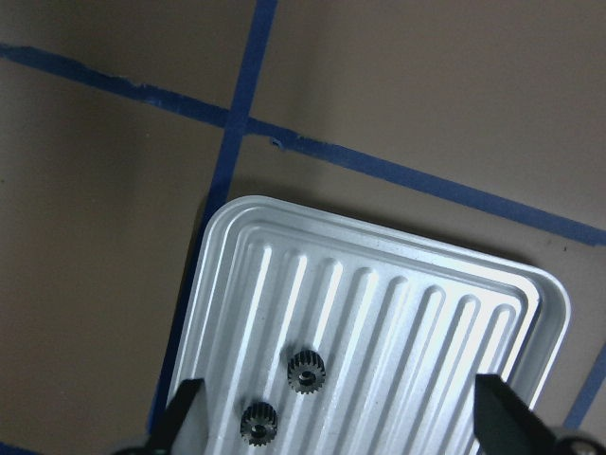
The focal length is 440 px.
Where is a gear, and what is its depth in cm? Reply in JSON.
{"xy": [306, 365], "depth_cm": 24.4}
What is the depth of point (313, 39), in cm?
21.9
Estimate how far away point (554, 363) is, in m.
0.253
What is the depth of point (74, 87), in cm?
22.8
